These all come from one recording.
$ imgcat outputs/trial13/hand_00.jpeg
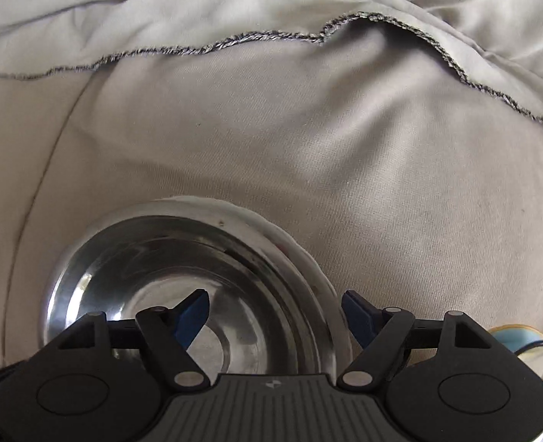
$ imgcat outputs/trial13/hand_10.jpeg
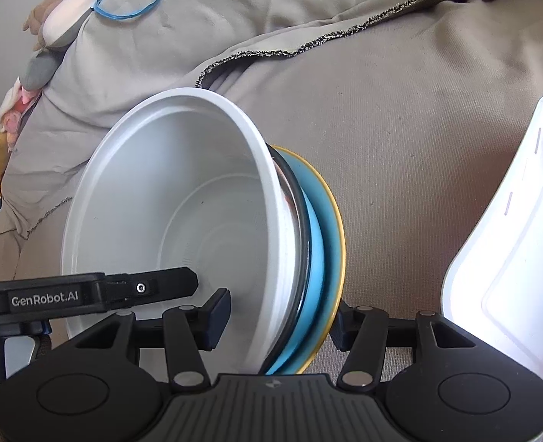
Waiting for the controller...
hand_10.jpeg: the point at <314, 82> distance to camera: 28 centimetres
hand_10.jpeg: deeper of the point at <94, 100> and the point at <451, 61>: the point at <94, 100>
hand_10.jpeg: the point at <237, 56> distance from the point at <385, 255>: 33 centimetres
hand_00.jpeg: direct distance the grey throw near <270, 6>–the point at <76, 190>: 26 centimetres
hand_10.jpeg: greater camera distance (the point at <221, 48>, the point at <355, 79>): the point at <221, 48>
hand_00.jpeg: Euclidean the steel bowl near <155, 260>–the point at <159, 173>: 9 centimetres
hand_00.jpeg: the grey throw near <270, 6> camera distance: 24 centimetres
